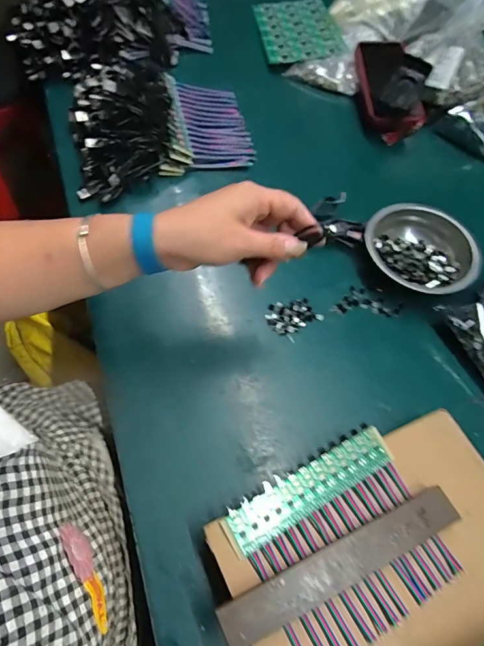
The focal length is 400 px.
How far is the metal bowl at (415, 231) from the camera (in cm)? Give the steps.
Edge pixels: (365, 247), (479, 248)
Actual span ≈ 13.9 cm
Span in pixels = √((479 - 365)² + (248 - 247)²) = 114 px
Distance from the camera = focal length · actual span / span in pixels = 400 · 13.9 / 114 = 48.8 cm
